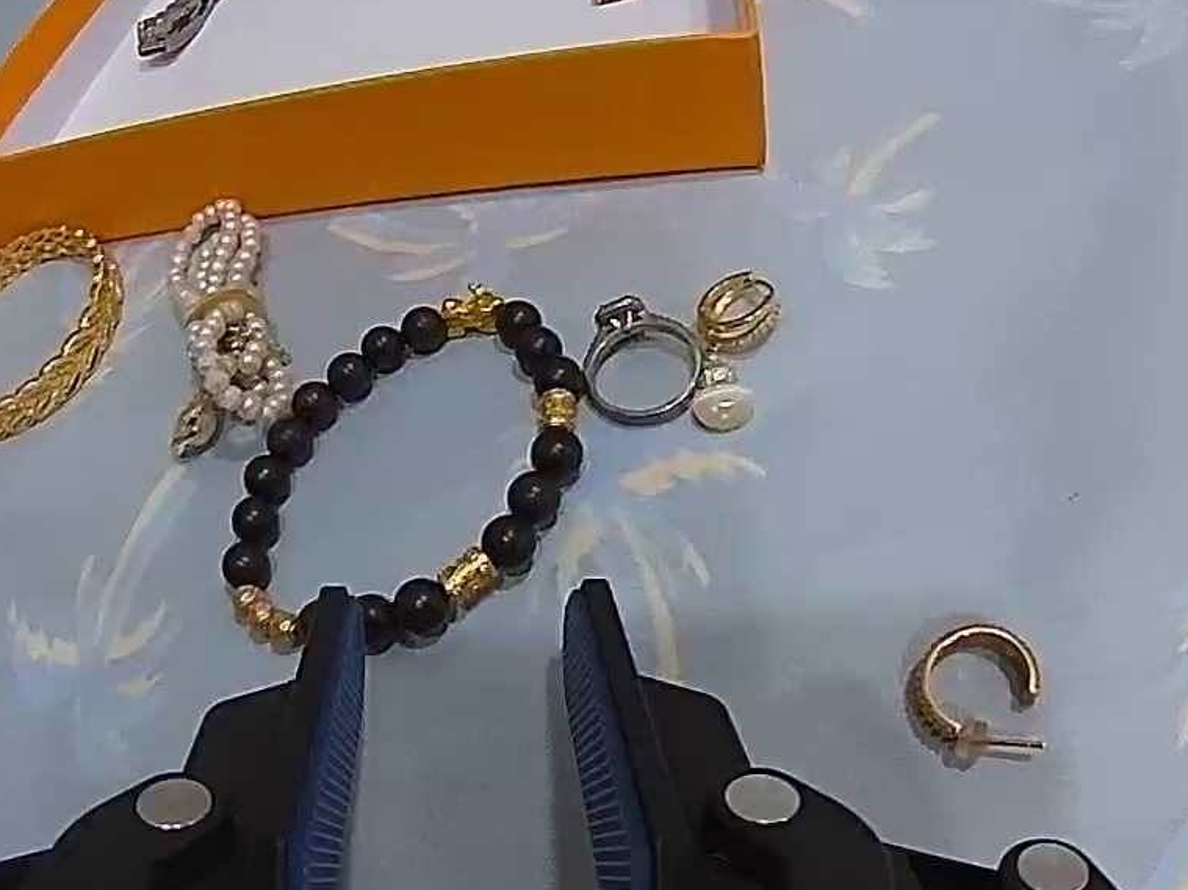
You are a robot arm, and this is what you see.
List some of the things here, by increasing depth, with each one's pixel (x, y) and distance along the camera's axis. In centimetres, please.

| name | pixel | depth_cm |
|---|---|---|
| gold hoop earring | [964, 739] | 10.8 |
| black bead bracelet | [420, 610] | 13.8 |
| gold hoop earring | [739, 310] | 16.0 |
| silver ring | [620, 324] | 16.4 |
| pearl bracelet | [238, 362] | 17.5 |

